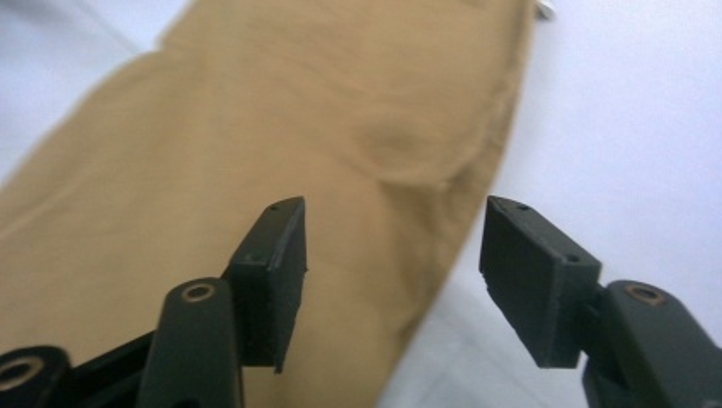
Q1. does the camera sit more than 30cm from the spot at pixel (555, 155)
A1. no

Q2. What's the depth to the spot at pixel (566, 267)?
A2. around 6.8cm

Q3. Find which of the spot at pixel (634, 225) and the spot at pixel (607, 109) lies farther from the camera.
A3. the spot at pixel (607, 109)

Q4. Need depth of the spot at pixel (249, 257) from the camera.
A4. around 7.0cm

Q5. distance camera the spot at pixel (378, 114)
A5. around 16.5cm

